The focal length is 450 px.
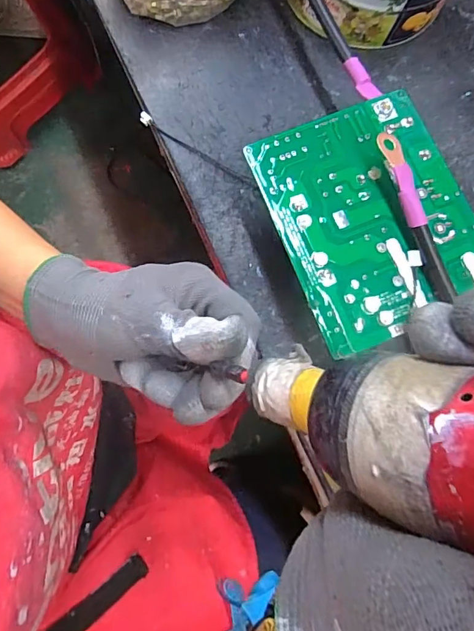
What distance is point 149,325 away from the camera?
8.66 inches

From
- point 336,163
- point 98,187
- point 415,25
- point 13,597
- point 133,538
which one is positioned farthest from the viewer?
point 98,187

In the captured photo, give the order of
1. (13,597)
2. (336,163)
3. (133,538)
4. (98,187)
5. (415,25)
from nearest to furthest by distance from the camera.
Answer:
(13,597)
(336,163)
(415,25)
(133,538)
(98,187)

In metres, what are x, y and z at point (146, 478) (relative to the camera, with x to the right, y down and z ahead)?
(-0.105, 0.178, 0.559)

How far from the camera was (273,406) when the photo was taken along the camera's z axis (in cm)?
16.1

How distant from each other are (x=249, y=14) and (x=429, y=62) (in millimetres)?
167

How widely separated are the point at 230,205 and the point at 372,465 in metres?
0.274

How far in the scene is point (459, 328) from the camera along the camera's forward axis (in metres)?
0.110

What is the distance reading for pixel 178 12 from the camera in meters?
0.349

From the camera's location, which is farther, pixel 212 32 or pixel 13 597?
pixel 212 32

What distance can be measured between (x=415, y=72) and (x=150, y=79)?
233mm

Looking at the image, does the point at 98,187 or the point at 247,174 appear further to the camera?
the point at 98,187

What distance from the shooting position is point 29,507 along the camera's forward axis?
0.259 metres

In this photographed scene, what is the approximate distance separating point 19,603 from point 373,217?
0.282 meters

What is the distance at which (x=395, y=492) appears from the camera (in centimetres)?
11.0

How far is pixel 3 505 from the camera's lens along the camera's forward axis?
240 millimetres

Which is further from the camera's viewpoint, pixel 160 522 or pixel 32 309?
pixel 160 522

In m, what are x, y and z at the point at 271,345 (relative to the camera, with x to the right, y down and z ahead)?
(0.025, 0.018, 0.353)

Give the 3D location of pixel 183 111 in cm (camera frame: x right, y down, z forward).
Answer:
(-4.6, -17.6, 35.6)

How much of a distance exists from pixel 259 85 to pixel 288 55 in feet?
0.132

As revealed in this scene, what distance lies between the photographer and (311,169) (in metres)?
0.293

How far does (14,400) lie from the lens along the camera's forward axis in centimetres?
26.3

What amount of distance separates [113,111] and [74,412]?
0.995 metres
